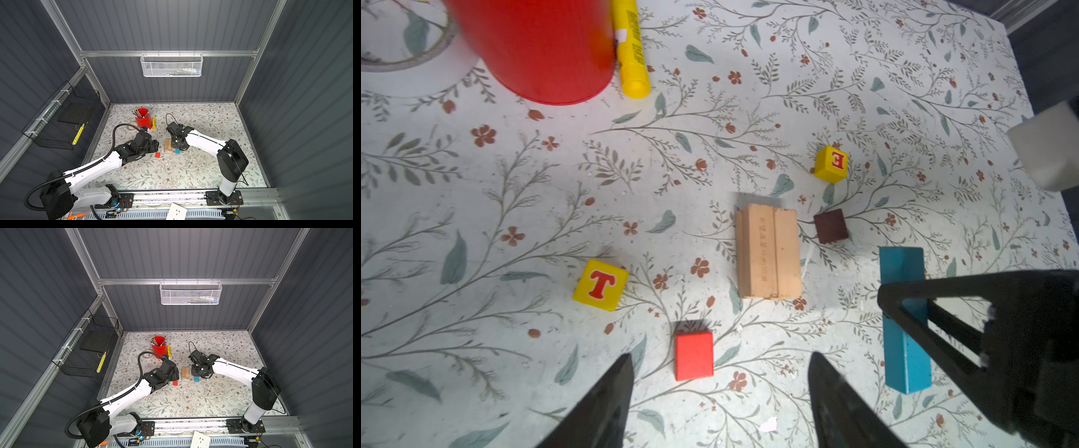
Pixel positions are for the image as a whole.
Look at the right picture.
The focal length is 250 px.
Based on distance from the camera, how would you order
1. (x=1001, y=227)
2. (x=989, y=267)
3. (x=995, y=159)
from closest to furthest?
1. (x=989, y=267)
2. (x=1001, y=227)
3. (x=995, y=159)

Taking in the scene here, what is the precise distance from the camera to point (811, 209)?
0.907 ft

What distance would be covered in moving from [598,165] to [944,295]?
0.258m

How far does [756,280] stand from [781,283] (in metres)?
0.023

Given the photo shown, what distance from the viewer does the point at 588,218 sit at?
0.208 meters

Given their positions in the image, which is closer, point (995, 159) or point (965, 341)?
point (965, 341)

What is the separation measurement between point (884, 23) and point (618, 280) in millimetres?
508

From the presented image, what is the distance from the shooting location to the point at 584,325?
192 millimetres

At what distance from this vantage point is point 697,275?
0.225 metres

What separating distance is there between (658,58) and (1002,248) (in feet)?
1.696

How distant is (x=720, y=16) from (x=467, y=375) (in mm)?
383

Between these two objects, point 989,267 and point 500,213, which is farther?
point 989,267

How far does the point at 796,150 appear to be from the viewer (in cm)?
28.7

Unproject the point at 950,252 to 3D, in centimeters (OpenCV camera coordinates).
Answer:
(30.0, 3.5, 32.8)

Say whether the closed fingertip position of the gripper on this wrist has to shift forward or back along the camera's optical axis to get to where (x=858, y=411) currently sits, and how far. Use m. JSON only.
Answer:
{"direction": "back", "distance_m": 0.027}

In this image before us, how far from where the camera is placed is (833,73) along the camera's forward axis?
33.3cm

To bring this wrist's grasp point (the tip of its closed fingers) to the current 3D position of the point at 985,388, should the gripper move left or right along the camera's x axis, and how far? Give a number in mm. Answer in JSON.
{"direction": "right", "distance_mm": 124}

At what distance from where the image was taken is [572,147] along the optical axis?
0.708 ft

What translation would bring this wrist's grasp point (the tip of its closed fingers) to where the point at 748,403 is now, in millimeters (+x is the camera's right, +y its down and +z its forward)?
(24, 92, 121)

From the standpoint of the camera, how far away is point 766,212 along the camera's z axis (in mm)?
226

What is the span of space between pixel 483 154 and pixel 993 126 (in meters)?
0.686

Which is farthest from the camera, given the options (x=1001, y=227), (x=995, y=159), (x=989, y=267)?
(x=995, y=159)

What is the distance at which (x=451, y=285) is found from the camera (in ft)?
0.568

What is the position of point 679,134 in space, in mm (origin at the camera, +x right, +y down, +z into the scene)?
(-41, -83, 248)

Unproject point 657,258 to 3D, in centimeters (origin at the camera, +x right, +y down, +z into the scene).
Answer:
(-5.4, 2.8, 21.8)

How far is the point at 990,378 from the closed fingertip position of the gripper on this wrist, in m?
0.128
